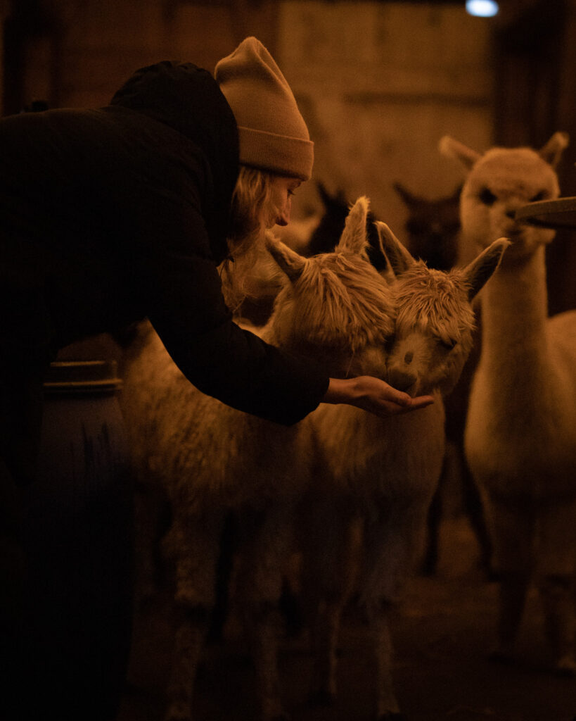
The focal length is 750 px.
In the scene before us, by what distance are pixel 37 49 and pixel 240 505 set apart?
331 cm

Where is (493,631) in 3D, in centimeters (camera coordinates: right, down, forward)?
(84, 111, 310)

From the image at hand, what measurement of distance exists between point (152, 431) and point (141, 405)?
0.13 metres

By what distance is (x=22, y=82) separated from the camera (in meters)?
4.35

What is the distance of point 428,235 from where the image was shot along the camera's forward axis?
3490 millimetres

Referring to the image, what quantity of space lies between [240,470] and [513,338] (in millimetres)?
1084

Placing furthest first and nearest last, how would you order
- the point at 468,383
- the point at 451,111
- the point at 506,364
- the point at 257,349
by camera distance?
1. the point at 451,111
2. the point at 468,383
3. the point at 506,364
4. the point at 257,349

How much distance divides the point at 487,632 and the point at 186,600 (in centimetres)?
156

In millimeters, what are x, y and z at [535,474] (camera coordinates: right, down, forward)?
(831, 381, 2531)

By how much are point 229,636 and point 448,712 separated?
109 centimetres

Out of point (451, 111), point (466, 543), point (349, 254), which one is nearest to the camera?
point (349, 254)

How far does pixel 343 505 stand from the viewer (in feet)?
7.25

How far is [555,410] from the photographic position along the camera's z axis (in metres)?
2.54

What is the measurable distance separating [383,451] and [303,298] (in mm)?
502

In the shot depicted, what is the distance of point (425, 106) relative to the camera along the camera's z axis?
18.5ft

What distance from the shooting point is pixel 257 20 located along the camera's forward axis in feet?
15.4

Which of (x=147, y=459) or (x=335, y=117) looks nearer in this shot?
(x=147, y=459)

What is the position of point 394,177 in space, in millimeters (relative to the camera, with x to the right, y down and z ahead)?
(797, -1360, 5617)

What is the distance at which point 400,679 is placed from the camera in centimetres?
255

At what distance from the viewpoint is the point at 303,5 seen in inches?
212

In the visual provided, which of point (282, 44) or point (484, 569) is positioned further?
point (282, 44)

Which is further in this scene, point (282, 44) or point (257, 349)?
point (282, 44)

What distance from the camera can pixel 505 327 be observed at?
2.55m
